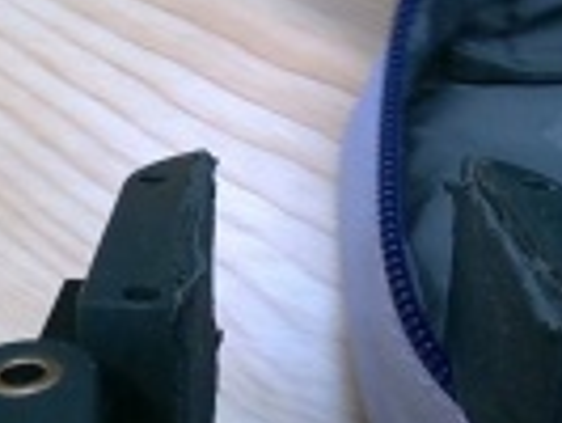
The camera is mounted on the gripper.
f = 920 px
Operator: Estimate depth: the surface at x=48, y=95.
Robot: roughly 191 mm
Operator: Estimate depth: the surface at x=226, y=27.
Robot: roughly 202 mm
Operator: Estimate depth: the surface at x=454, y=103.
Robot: roughly 184 mm
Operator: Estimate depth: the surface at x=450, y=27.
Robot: roughly 187 mm
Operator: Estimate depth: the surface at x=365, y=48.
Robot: roughly 197 mm
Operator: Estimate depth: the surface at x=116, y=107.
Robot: roughly 188 mm
